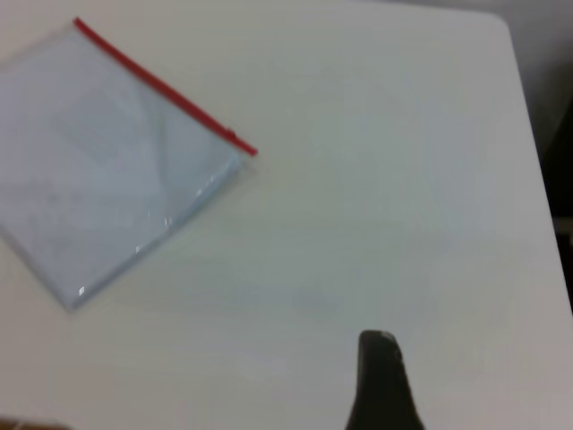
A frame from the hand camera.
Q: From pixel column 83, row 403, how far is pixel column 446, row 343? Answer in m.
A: roughly 0.314 m
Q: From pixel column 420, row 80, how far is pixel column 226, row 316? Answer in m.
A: roughly 0.374 m
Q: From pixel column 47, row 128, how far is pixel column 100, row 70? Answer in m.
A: roughly 0.098 m
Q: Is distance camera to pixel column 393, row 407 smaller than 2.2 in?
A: No.
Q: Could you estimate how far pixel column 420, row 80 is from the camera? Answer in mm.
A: About 659 mm.
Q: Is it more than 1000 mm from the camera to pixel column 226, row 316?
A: No.
